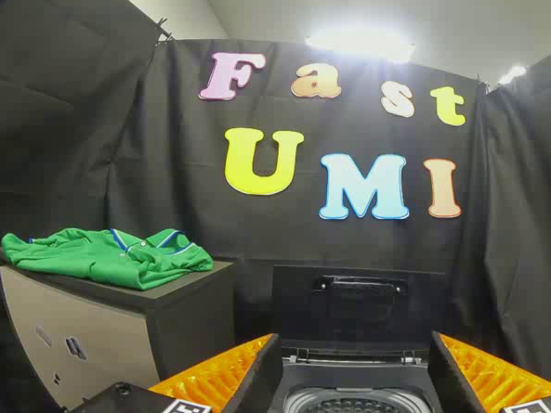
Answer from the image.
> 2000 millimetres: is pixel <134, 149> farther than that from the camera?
No
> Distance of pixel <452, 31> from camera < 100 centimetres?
No
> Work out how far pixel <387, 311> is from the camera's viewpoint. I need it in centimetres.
52.4 centimetres
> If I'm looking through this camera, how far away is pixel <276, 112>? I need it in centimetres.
123.2 centimetres
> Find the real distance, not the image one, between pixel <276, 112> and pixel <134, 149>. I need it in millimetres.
638 millimetres
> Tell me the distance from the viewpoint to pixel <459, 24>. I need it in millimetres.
1575 millimetres
